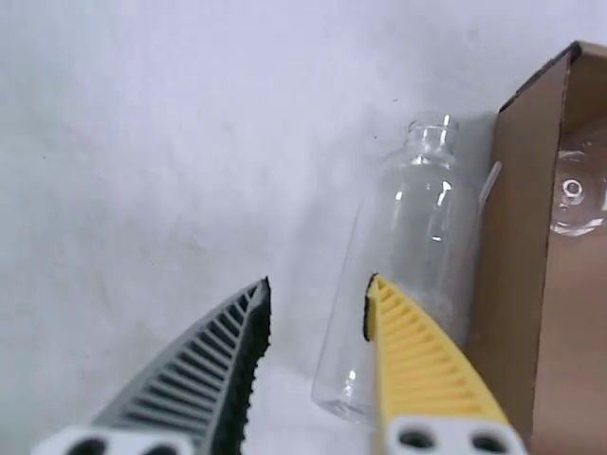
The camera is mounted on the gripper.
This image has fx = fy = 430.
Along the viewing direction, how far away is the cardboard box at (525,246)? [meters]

0.145 m

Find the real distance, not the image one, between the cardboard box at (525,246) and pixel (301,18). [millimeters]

138 mm

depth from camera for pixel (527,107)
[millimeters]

167 mm

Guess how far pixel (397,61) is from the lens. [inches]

7.7 in

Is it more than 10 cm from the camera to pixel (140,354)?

Yes

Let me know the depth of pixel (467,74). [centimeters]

19.8 cm

